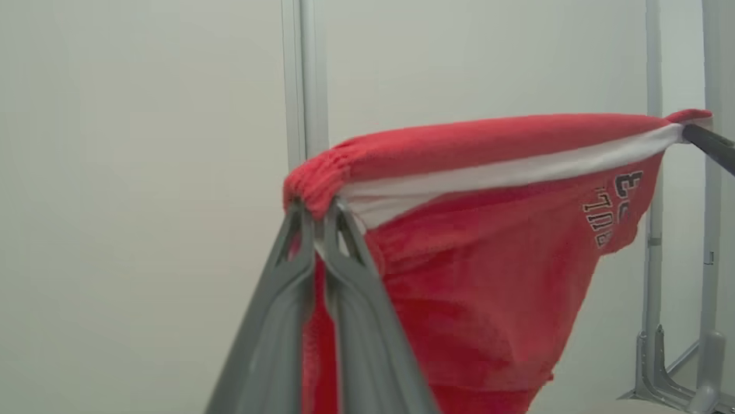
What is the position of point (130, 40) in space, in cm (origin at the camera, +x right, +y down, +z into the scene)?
(-27.6, -19.4, 40.5)

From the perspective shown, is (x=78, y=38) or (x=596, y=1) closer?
(x=78, y=38)

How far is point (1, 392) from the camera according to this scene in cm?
37.2

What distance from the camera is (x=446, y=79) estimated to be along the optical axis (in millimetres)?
667

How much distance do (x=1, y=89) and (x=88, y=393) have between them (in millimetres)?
354

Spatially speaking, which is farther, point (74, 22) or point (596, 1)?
point (596, 1)

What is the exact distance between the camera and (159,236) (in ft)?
1.47

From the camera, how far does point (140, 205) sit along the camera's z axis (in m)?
0.43

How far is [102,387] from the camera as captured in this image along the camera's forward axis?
1.400 feet

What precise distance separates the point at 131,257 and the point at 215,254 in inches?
3.92

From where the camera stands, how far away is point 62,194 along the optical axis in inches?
15.30

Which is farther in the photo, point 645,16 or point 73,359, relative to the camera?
point 645,16

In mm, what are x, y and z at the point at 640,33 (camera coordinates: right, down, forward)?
(660, -419, 941)

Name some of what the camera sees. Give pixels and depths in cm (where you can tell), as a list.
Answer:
- garment [492,278]
- metal post [305,30]: 52.6 cm

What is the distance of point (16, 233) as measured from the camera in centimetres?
36.9

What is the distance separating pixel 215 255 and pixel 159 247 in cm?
7.0

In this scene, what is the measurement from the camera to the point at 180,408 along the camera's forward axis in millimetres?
478

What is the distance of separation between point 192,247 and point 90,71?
239 millimetres
